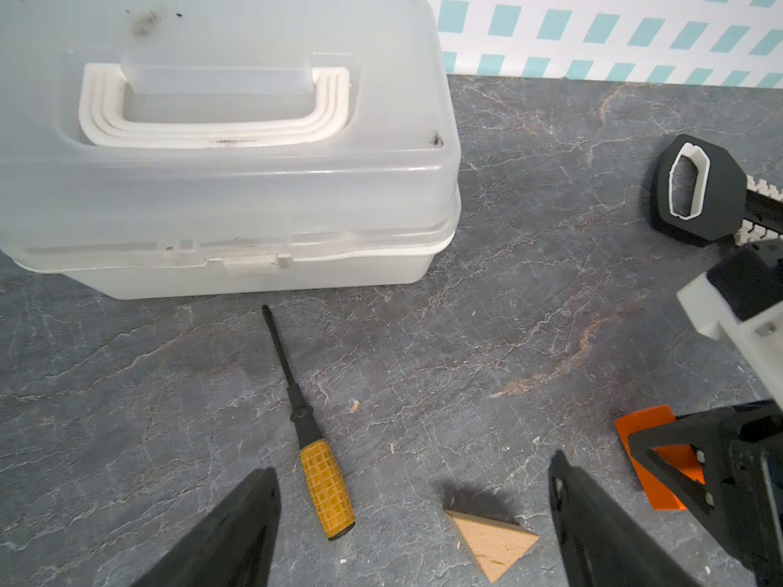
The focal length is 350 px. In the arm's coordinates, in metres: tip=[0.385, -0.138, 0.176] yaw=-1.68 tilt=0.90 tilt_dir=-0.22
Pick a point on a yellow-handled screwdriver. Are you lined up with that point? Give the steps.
Yellow-handled screwdriver: at (326, 490)
Going straight down, the gripper lands at: (380, 475)
Error right in the image ≈ -0.035 m
Error up in the image ≈ -0.008 m
Image right, in the arm's axes = (cos(yaw), sin(yaw)) = (cos(-1.68), sin(-1.68)) = (-0.109, -0.994)
Image up, in the arm's axes = (-sin(yaw), cos(yaw)) = (0.994, -0.109)
Move = error right × image right + error up × image up = -0.035 × (-0.109, -0.994) + (-0.008) × (0.994, -0.109) = (-0.004, 0.036) m
Target = tip + move = (0.385, -0.138) + (-0.004, 0.036) = (0.381, -0.102) m
Length of the move = √((-0.004)² + 0.036²) = 0.036 m
Lined up (within 0.02 m)? 0.036 ≥ 0.02, so no
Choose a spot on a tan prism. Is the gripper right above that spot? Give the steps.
Tan prism: at (492, 543)
Going straight down, the gripper lands at: (380, 475)
Error right in the image ≈ 0.068 m
Error up in the image ≈ -0.036 m
Image right, in the arm's axes = (cos(yaw), sin(yaw)) = (cos(-1.68), sin(-1.68)) = (-0.109, -0.994)
Image up, in the arm's axes = (-sin(yaw), cos(yaw)) = (0.994, -0.109)
Move = error right × image right + error up × image up = 0.068 × (-0.109, -0.994) + (-0.036) × (0.994, -0.109) = (-0.043, -0.064) m
Target = tip + move = (0.385, -0.138) + (-0.043, -0.064) = (0.342, -0.202) m
Length of the move = √((-0.043)² + (-0.064)²) = 0.077 m
Lined up (within 0.02 m)? 0.077 ≥ 0.02, so no
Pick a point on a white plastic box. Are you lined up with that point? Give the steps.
White plastic box: at (179, 159)
Going straight down, the gripper lands at: (380, 475)
Error right in the image ≈ -0.106 m
Error up in the image ≈ 0.130 m
Image right, in the arm's axes = (cos(yaw), sin(yaw)) = (cos(-1.68), sin(-1.68)) = (-0.109, -0.994)
Image up, in the arm's axes = (-sin(yaw), cos(yaw)) = (0.994, -0.109)
Move = error right × image right + error up × image up = -0.106 × (-0.109, -0.994) + 0.130 × (0.994, -0.109) = (0.141, 0.091) m
Target = tip + move = (0.385, -0.138) + (0.141, 0.091) = (0.526, -0.047) m
Length of the move = √(0.141² + 0.091²) = 0.168 m
Lined up (within 0.02 m)? 0.168 ≥ 0.02, so no
